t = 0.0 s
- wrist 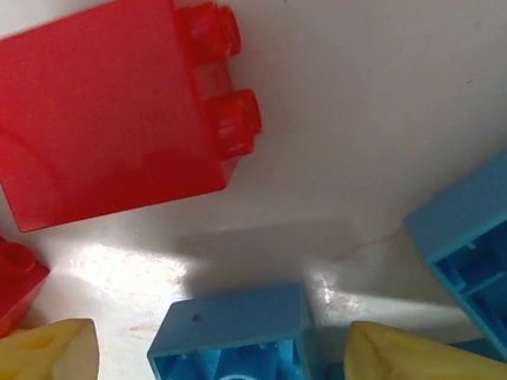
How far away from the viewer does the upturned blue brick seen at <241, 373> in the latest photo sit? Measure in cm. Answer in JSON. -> {"value_cm": 9.4}
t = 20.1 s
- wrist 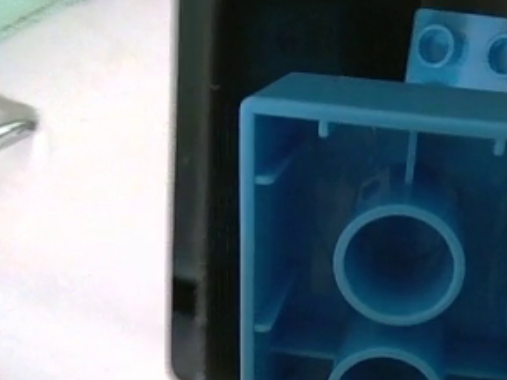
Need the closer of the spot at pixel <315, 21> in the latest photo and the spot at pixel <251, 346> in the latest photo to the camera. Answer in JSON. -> {"value": "spot at pixel <251, 346> in the latest photo"}
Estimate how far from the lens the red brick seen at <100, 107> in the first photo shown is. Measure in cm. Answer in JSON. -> {"value_cm": 6.9}
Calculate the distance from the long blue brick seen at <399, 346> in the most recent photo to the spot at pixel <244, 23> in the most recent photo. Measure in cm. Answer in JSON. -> {"value_cm": 6.8}
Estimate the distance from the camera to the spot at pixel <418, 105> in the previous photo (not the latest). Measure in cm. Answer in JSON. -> {"value_cm": 9.5}
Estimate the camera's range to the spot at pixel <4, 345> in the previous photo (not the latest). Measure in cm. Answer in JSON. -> {"value_cm": 7.6}
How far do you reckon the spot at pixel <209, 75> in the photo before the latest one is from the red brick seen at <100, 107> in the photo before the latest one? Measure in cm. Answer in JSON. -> {"value_cm": 1.9}
